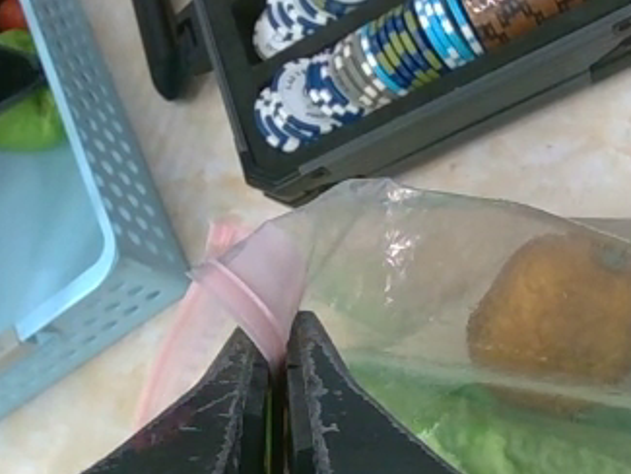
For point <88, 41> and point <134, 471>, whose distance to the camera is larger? Point <88, 41>.
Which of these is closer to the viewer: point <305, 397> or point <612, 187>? Point <305, 397>.
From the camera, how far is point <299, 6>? Around 40.7 cm.
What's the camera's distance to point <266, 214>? Around 44.4 cm.
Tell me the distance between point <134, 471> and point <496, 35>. Around 30.8 cm.
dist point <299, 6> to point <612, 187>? Around 16.9 cm.
